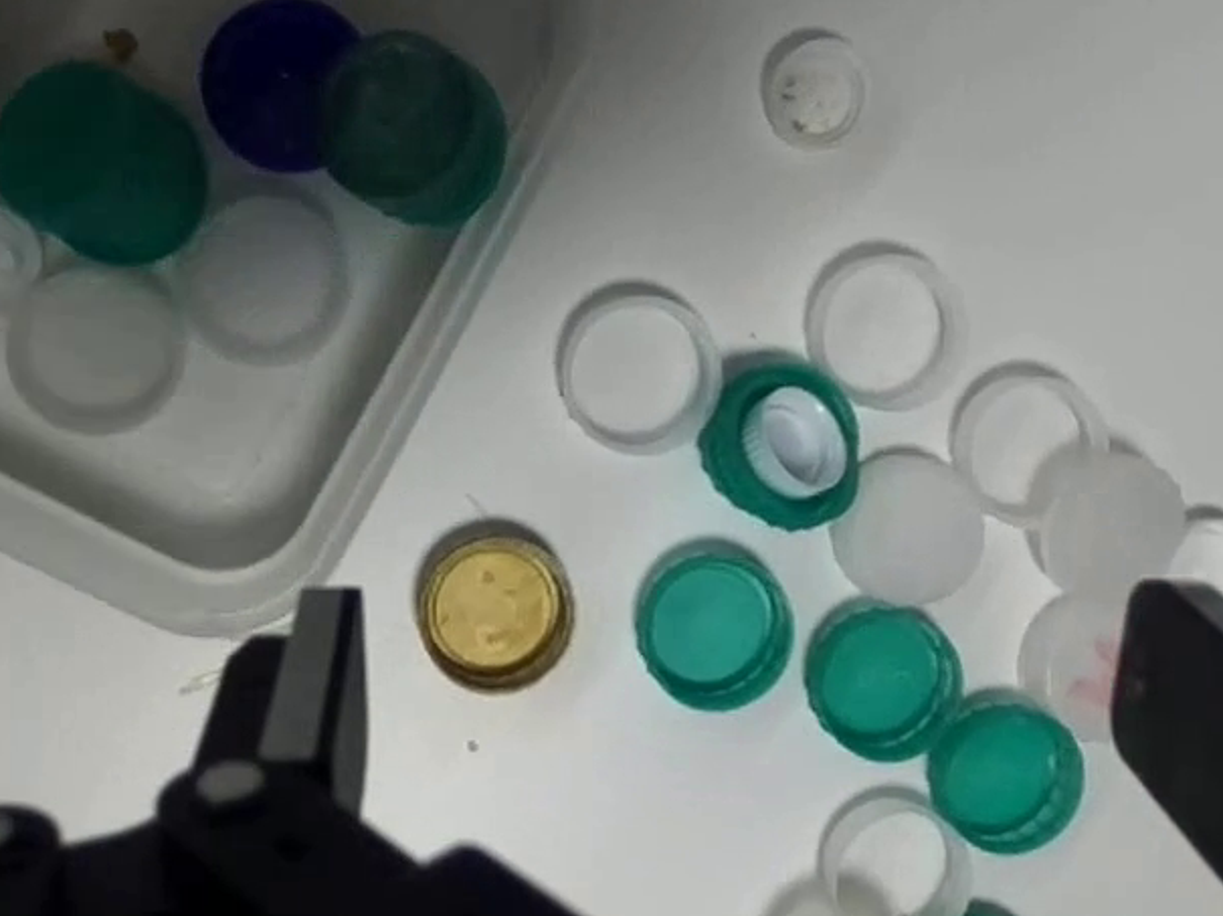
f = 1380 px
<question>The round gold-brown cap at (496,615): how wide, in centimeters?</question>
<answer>I'd estimate 4 centimeters.</answer>
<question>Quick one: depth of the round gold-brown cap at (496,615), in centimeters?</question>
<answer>Approximately 35 centimeters.</answer>
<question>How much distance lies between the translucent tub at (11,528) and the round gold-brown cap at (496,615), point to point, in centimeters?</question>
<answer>Just about 12 centimeters.</answer>
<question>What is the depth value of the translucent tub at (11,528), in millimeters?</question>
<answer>Approximately 333 millimeters.</answer>
